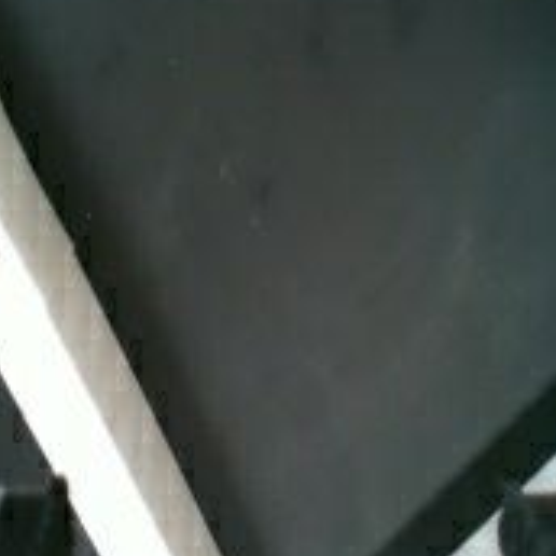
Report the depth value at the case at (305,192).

approx. 18.9 centimeters

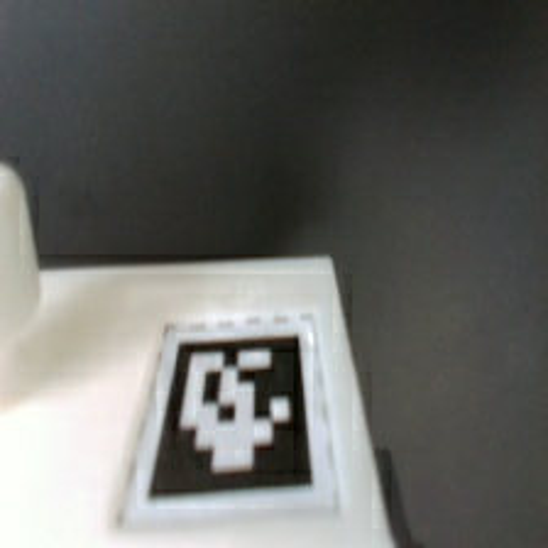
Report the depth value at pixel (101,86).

approx. 10.4 centimeters

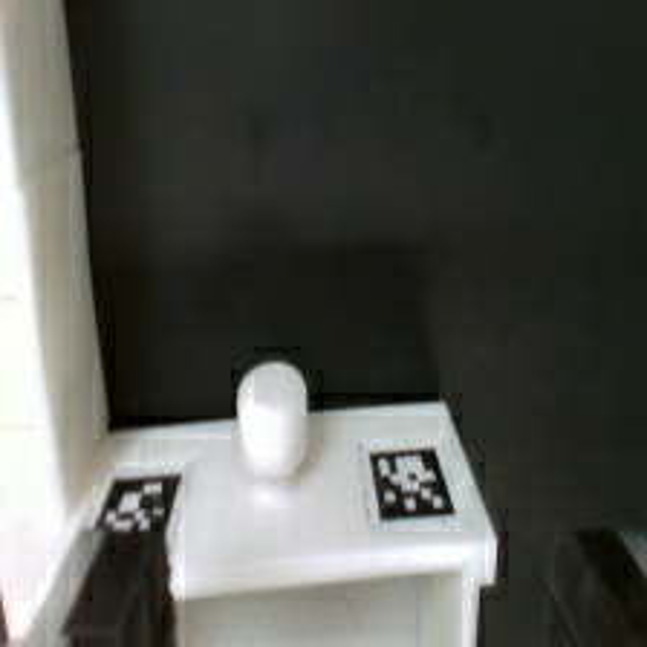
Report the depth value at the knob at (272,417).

approx. 11.5 centimeters

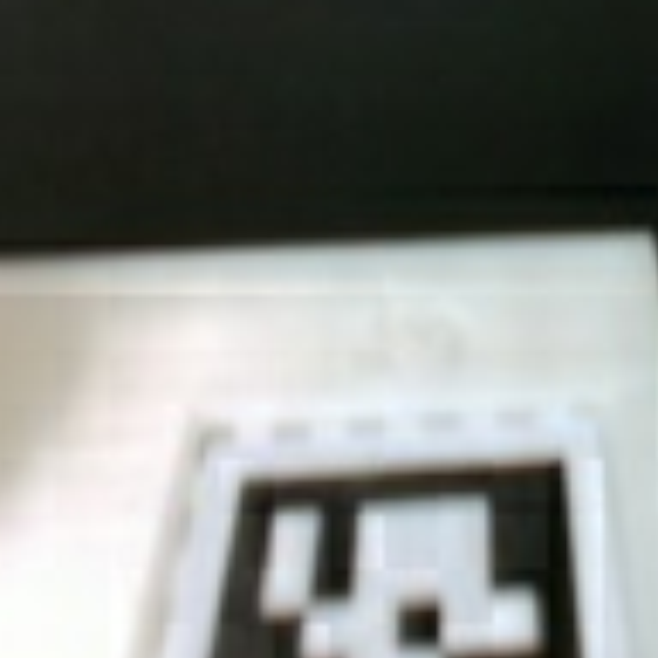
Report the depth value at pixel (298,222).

approx. 9.3 centimeters

